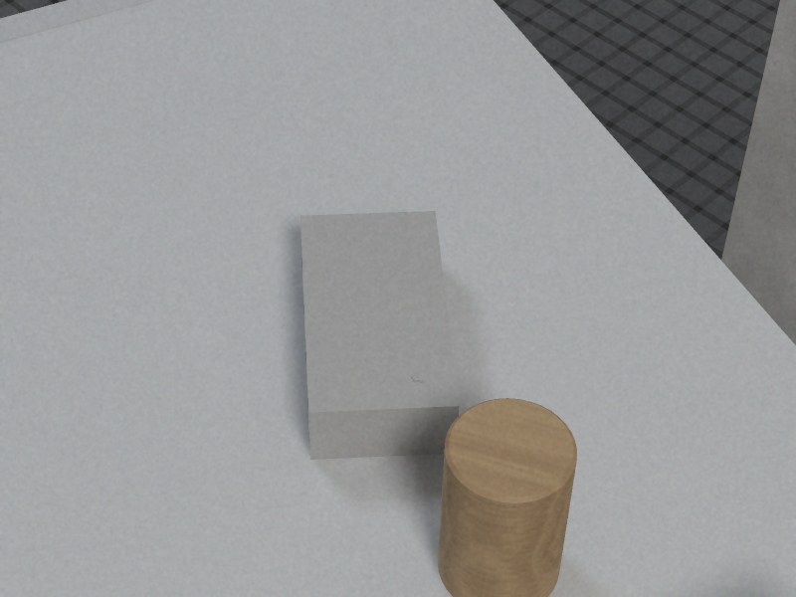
Compute the depth of the block at (376, 335) in camera coordinates. No need to be exact. Say it as you would aloud.
Thirty-five centimetres

As seen in the photo, which lies farther from the camera: point (367, 511) or point (191, 17)?
Point (191, 17)

distance camera point (196, 378)
No need to be exact. Say it as you would aloud.
Thirty-six centimetres

Would the cylinder at (504, 499) be farther from the viewpoint than point (197, 124)? Answer yes or no.
No

